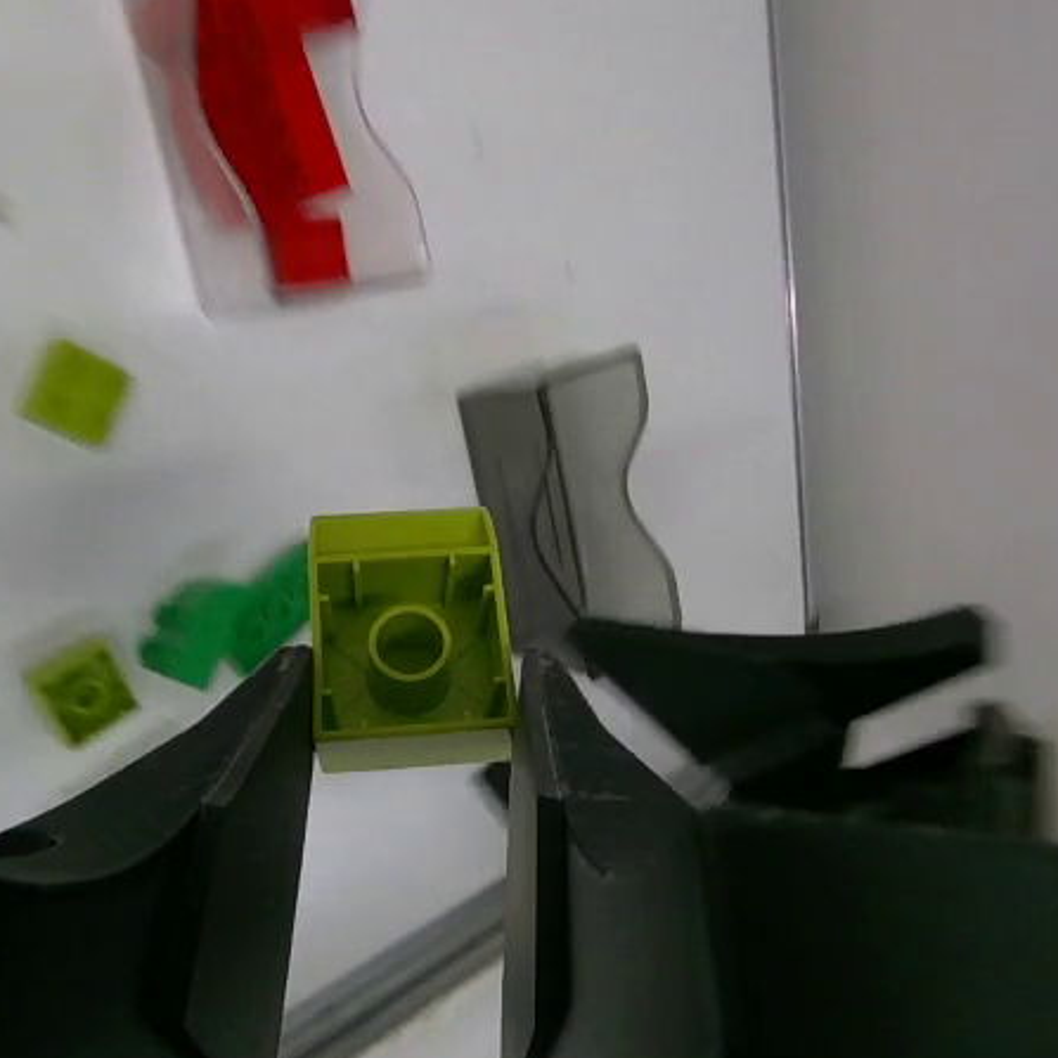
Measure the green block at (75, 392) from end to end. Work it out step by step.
Real span ≈ 3.2 cm
Endpoints: (36, 376), (118, 411)
Span in pixels = √((118 - 36)² + (411 - 376)²) = 89 px
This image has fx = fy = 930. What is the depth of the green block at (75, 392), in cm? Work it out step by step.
Depth = focal length · real span / span in pixels = 930 · 3.2 / 89 = 33.4 cm
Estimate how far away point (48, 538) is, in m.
0.367
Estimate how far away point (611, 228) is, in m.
0.561
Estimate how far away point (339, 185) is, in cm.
39.8
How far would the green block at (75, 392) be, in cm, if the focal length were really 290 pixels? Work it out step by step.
Depth = focal length · real span / span in pixels = 290 · 3.2 / 89 = 10.4 cm
